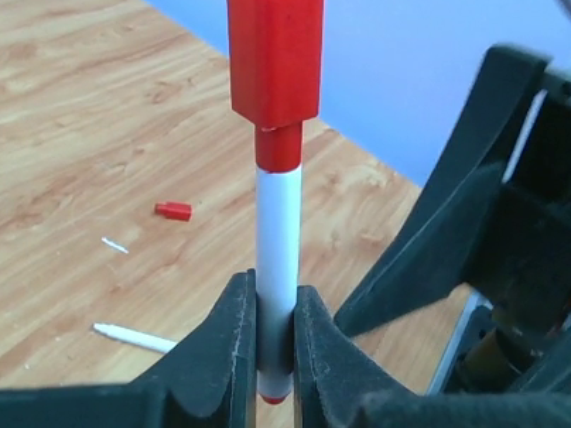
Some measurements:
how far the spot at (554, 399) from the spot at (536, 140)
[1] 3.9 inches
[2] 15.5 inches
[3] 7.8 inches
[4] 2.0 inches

[3]

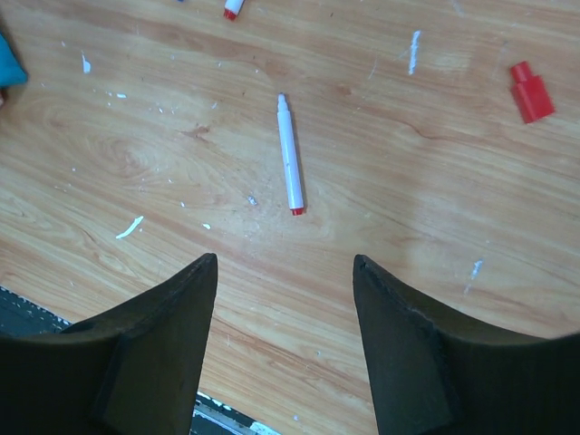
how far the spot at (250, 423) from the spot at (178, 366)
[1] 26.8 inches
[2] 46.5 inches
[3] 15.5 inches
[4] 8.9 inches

[4]

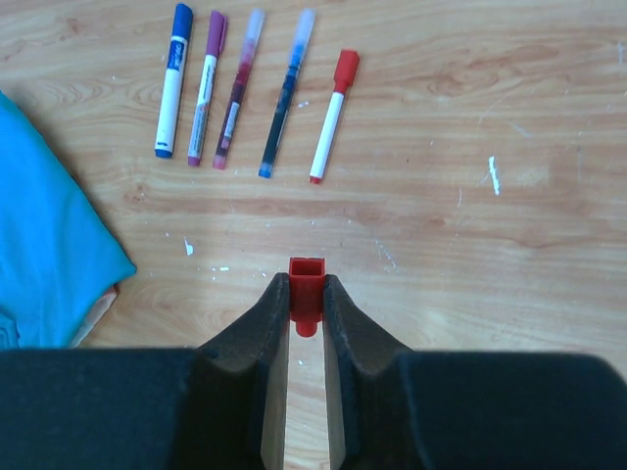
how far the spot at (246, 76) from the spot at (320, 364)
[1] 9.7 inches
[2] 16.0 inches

[1]

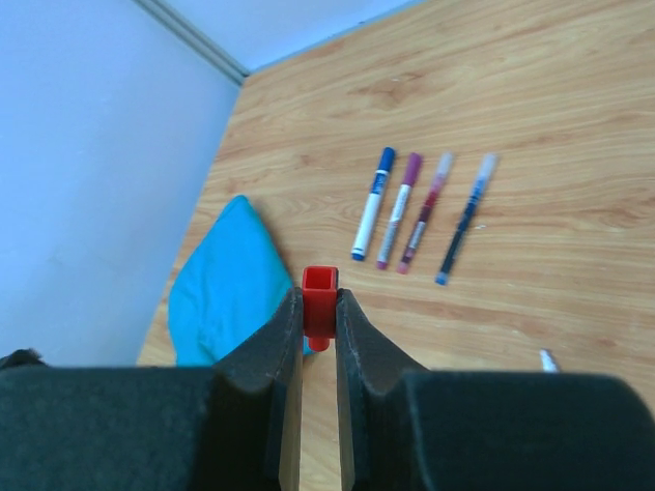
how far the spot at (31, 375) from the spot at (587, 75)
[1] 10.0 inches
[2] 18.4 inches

[2]

